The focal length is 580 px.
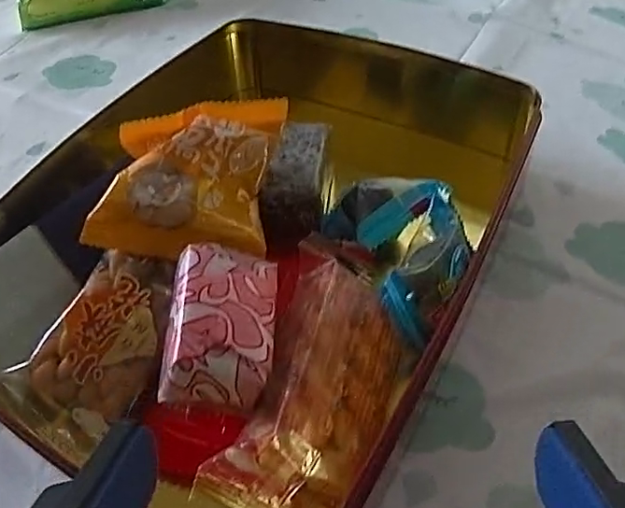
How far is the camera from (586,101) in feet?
1.076

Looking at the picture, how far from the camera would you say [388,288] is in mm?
194

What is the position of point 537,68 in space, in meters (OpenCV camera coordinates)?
(0.151, -0.127, 0.355)

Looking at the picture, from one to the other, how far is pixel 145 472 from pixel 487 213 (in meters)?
0.207

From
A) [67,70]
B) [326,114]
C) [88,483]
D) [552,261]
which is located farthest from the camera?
[67,70]

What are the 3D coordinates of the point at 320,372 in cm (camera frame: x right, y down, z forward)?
(0.2, 3.6, 17.3)

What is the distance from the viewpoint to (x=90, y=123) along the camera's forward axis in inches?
9.43

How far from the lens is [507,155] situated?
277 mm

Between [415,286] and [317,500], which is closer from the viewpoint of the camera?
[317,500]

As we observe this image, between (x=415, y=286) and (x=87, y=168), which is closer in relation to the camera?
(x=415, y=286)

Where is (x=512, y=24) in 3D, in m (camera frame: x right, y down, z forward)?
(0.152, -0.178, 0.401)

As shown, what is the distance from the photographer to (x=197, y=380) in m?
0.164

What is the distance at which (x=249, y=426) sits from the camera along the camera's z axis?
16.5 centimetres

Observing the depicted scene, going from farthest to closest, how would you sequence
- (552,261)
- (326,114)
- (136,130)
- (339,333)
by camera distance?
(326,114), (552,261), (136,130), (339,333)

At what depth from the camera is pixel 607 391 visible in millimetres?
195

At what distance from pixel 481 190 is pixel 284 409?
0.164m

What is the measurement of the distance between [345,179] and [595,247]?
0.125m

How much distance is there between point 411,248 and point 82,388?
127mm

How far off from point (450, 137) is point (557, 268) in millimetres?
93

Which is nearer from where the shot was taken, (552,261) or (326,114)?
(552,261)

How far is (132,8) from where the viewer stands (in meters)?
0.442

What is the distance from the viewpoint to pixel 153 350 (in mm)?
187

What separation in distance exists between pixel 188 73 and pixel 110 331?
0.517 feet
